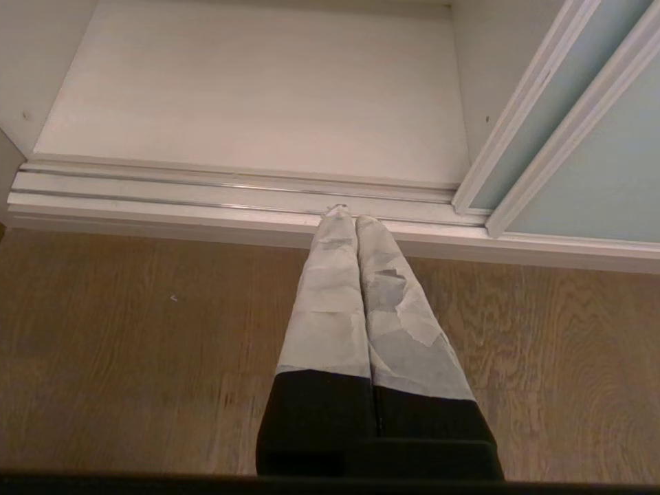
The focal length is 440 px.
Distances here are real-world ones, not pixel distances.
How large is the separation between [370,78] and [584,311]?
59.7 centimetres

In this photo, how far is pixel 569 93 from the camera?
0.518 metres

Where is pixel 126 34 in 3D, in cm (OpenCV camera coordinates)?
(-42.3, -44.3, 90.0)

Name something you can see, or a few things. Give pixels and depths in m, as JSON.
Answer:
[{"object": "door track", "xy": [213, 189], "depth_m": 0.766}, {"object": "sliding wardrobe door", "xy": [646, 137], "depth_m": 0.542}]

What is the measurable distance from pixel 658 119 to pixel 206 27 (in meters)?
0.820

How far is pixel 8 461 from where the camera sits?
1.964ft

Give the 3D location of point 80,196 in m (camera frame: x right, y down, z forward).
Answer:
(-0.431, -0.089, 0.744)

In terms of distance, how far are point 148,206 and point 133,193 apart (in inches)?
1.48

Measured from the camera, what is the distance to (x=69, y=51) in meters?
0.843

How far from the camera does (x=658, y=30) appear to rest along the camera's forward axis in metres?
0.410

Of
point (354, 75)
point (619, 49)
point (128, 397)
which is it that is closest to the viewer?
point (619, 49)

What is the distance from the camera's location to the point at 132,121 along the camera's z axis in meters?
0.806

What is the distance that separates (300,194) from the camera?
2.546 ft

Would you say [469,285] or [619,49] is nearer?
[619,49]

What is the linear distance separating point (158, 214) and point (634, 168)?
71.1 centimetres

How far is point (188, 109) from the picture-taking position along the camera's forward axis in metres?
0.828

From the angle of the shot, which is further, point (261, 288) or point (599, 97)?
point (261, 288)

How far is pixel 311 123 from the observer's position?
2.745 feet
